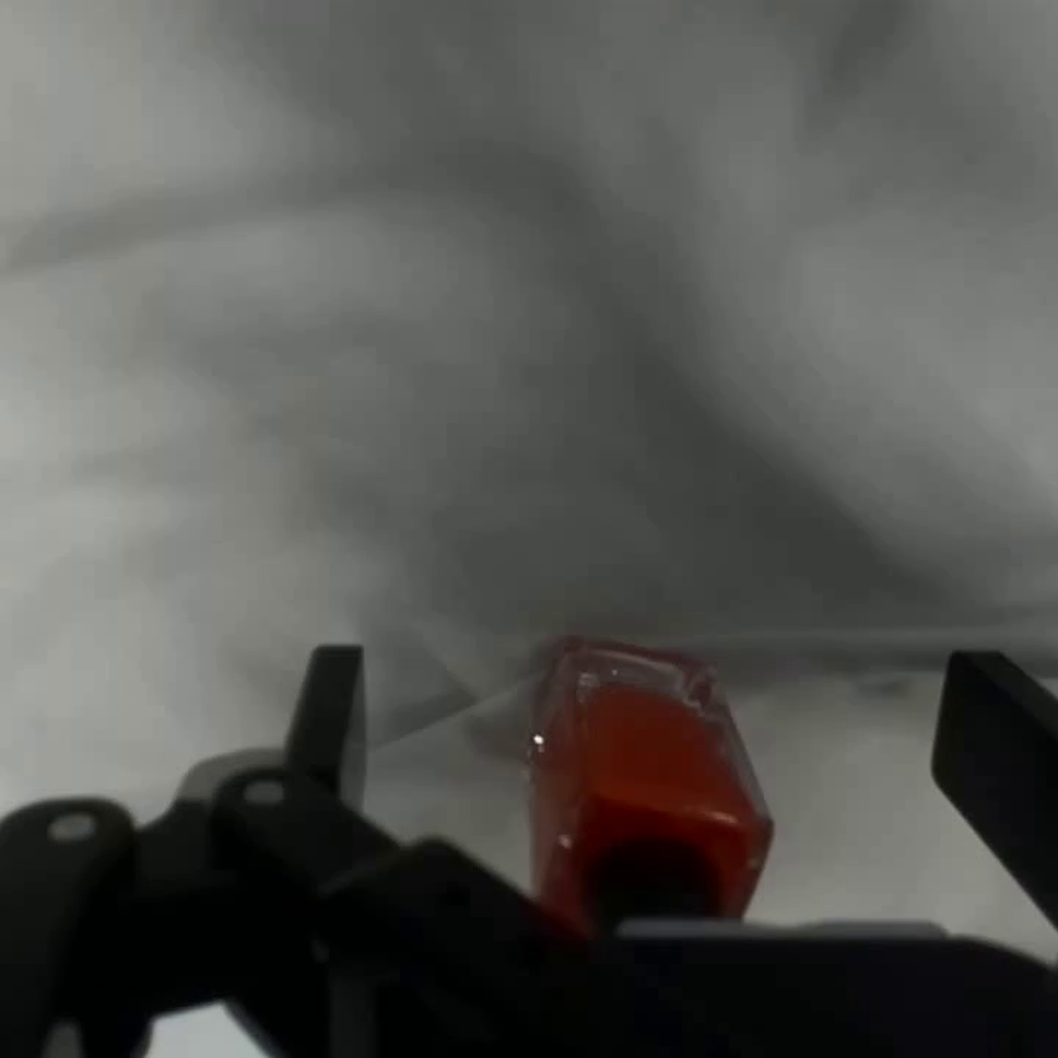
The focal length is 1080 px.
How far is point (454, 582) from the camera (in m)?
0.178
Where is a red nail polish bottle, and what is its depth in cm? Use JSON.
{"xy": [653, 825], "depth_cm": 14.3}
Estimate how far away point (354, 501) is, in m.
0.175
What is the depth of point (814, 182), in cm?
15.6
